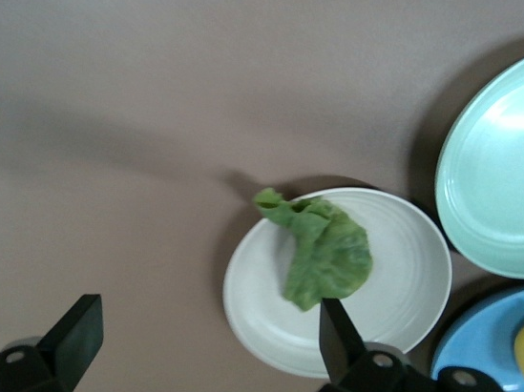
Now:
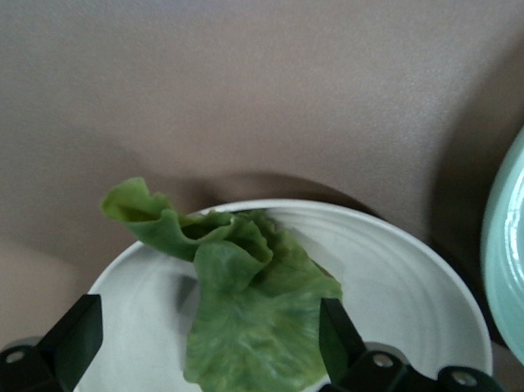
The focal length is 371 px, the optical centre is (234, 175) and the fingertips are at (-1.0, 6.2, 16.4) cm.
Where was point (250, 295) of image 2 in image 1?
[319, 242]
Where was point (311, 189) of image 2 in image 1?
[343, 180]
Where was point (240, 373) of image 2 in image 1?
[315, 289]
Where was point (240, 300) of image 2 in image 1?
[314, 246]
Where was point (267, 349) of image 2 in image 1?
[329, 273]
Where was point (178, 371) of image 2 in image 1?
[278, 295]
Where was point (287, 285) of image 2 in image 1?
[338, 234]
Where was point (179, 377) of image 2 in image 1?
[278, 298]
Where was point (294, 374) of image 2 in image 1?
[345, 285]
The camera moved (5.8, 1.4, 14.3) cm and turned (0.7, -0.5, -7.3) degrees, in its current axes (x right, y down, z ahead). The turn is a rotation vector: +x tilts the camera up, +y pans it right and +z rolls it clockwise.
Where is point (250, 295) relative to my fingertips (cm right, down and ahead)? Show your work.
In image 1: (319, 242)
Lens distortion: small
With the camera's turn undone = (319, 242) rotated by (-0.7, 0.5, 7.3) degrees = (313, 257)
Parallax in x = 313 - 250 = 63 px
Pixels from centre = 313 - 234 = 79 px
Depth = (focal length × move right - pixels from centre × move ahead) / parallax = (371 × 5.8 - 79 × 14.3) / 63 = (2151.8 - 1129.7) / 63 = 1022.1 / 63 = 16.2 cm
Right of the camera = (x - centre x) × depth / focal length = (250 - 234) × 16.2 / 371 = 0.7 cm
Down from the camera = (y - centre y) × depth / focal length = (295 - 175) × 16.2 / 371 = 5.2 cm
From the fingertips = (right, down, depth) - fingertips = (0.7, 5.2, 16.2) - (-1.0, 6.2, 16.4) = (1.7, -1.0, -0.2) cm
Is that point where the fingertips would close? yes
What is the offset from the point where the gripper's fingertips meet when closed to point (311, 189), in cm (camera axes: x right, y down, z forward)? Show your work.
In image 1: (343, 180)
Lens distortion: small
With the camera's turn undone = (343, 180) rotated by (-0.7, 0.5, 7.3) degrees = (345, 199)
Parallax in x = 345 - 311 = 34 px
Pixels from centre = 345 - 234 = 111 px
Depth = (focal length × move right - pixels from centre × move ahead) / parallax = (371 × 5.8 - 111 × 14.3) / 34 = (2151.8 - 1587.3) / 34 = 564.5 / 34 = 16.6 cm
Right of the camera = (x - centre x) × depth / focal length = (311 - 234) × 16.6 / 371 = 3.4 cm
Down from the camera = (y - centre y) × depth / focal length = (189 - 175) × 16.6 / 371 = 0.6 cm
From the fingertips = (right, down, depth) - fingertips = (3.4, 0.6, 16.6) - (-1.0, 6.2, 16.4) = (4.4, -5.6, 0.2) cm
Is that point where the fingertips would close? no
